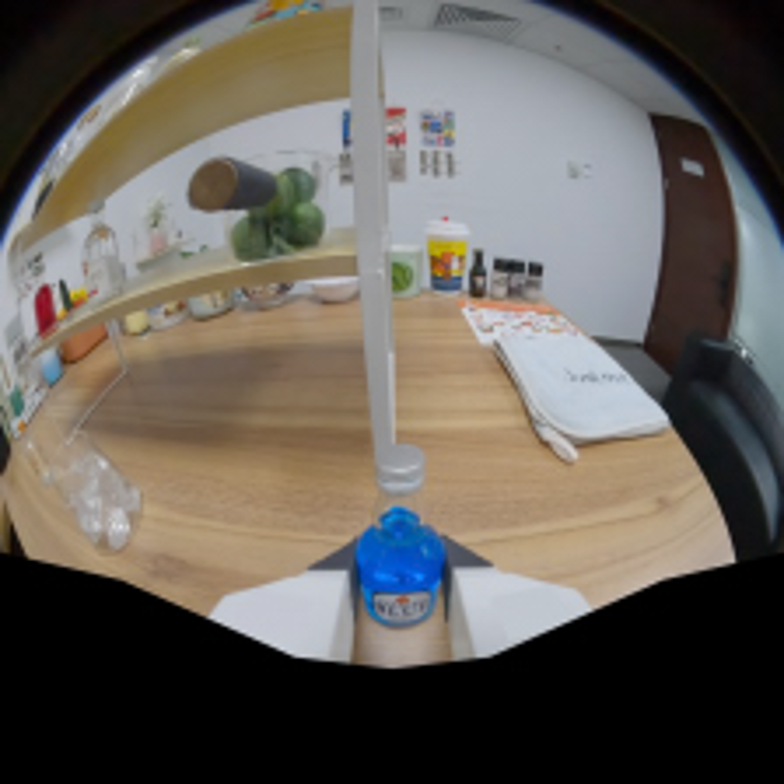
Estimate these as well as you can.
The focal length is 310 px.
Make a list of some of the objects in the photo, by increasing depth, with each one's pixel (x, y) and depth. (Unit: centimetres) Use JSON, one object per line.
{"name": "brown wooden cylinder", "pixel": [222, 183], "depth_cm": 6.5}
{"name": "green fruit", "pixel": [285, 197], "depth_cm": 11.2}
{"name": "green fruit", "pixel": [302, 180], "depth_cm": 11.4}
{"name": "green fruit", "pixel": [250, 239], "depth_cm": 12.2}
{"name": "green fruit", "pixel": [306, 222], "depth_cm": 12.7}
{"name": "wooden shelf", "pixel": [211, 271], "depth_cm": 13.3}
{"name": "yellow plastic canister", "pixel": [446, 239], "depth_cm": 49.8}
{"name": "green fruit", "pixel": [400, 274], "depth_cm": 53.5}
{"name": "white bowl", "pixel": [341, 288], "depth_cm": 53.6}
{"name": "spice jar", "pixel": [498, 281], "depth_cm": 55.2}
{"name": "spice jar", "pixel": [533, 288], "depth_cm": 55.5}
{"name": "small dark bottle", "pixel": [477, 281], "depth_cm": 55.6}
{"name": "spice jar", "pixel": [516, 288], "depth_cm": 55.7}

